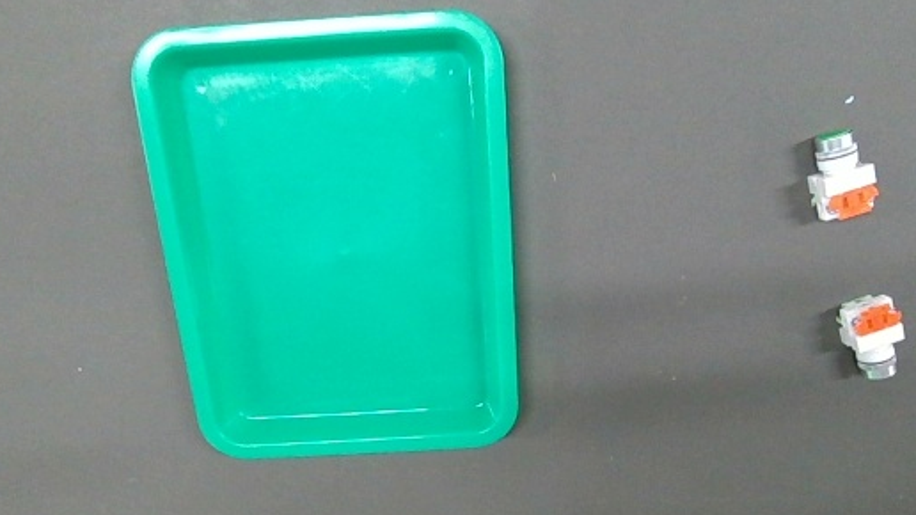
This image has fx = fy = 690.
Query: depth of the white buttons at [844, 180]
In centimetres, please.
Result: 50.4
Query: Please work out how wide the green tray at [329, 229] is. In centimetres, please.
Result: 26.5
